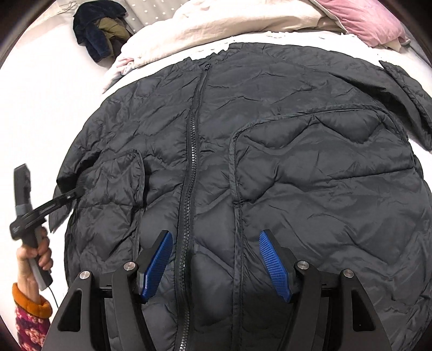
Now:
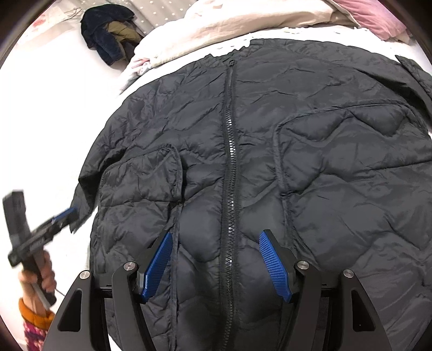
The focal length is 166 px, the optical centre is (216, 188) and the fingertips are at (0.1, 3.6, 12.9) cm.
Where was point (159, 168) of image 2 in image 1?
[125, 173]
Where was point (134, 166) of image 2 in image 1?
[105, 170]
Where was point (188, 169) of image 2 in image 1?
[151, 175]
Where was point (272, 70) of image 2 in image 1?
[243, 75]
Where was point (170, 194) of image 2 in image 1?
[133, 199]
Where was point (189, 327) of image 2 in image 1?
[152, 326]
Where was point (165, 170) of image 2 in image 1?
[130, 175]
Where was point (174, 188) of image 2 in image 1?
[137, 193]
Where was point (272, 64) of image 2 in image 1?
[244, 68]
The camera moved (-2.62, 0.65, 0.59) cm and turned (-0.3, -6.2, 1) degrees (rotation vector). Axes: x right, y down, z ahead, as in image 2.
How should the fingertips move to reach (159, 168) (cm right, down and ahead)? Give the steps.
In image 1: (125, 173)
Lens distortion: too large to triangulate
Depth by eye ≈ 21.6 cm
Right of the camera ≈ -7.8 cm
Down from the camera ≈ -2.7 cm
From the fingertips = (right, down, depth) - fingertips = (-7.8, -2.7, 21.6) - (0.1, 3.6, 12.9) = (-7.9, -6.3, 8.7) cm
Between the fingers? no
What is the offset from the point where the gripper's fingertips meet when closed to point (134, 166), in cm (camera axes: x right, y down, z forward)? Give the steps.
In image 1: (105, 170)
Lens distortion: too large to triangulate
Depth by eye ≈ 25.4 cm
Right of the camera ≈ -13.7 cm
Down from the camera ≈ -3.7 cm
From the fingertips = (right, down, depth) - fingertips = (-13.7, -3.7, 25.4) - (0.1, 3.6, 12.9) = (-13.8, -7.3, 12.5) cm
Between the fingers? no
